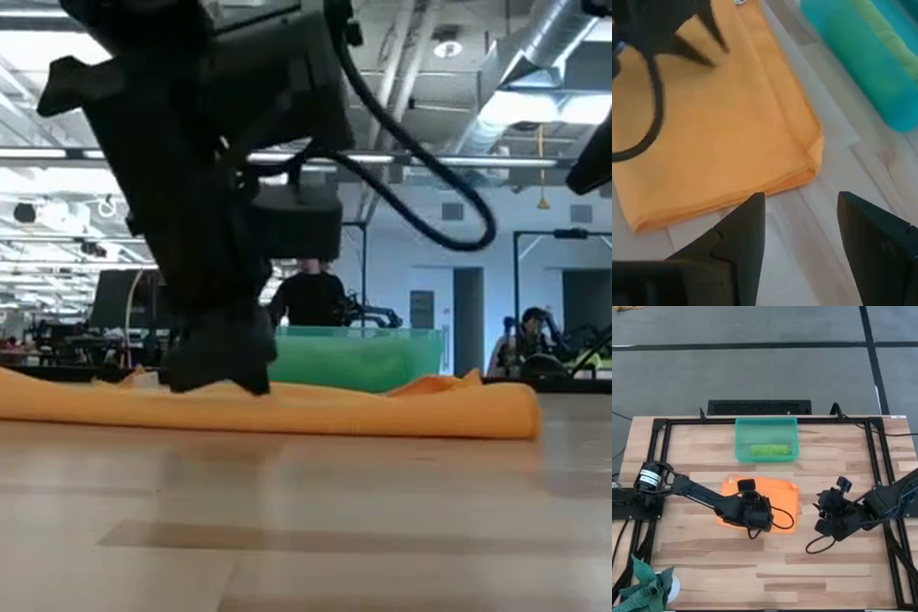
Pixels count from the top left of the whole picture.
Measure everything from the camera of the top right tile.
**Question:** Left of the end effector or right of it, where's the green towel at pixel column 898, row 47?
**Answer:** right

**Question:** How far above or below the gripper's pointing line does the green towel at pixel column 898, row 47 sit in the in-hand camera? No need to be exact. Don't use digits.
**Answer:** sixty millimetres up

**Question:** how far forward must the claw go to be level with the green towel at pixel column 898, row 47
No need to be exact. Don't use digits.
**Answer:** two hundred twenty-two millimetres

